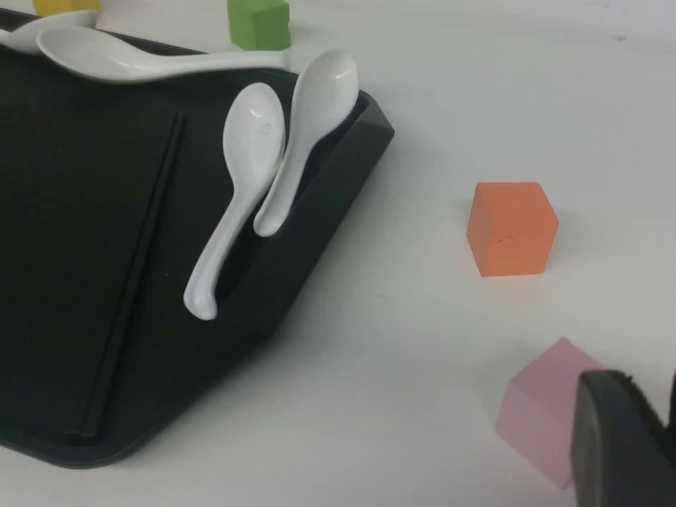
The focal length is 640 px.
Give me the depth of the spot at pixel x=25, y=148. 387 mm.
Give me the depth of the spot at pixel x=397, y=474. 239 mm.
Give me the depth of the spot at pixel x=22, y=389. 267 mm.
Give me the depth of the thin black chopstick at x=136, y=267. 318 mm.
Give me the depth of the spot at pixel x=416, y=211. 358 mm.
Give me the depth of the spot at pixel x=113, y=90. 442 mm.
